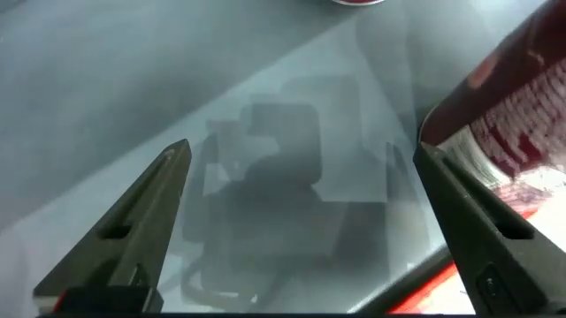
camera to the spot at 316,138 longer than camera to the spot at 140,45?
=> No.
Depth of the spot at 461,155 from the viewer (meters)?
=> 0.118 meters.
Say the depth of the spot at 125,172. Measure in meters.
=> 0.170 meters.
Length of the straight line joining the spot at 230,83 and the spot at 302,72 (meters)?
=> 0.045 meters.
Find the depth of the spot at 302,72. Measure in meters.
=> 0.179 meters.
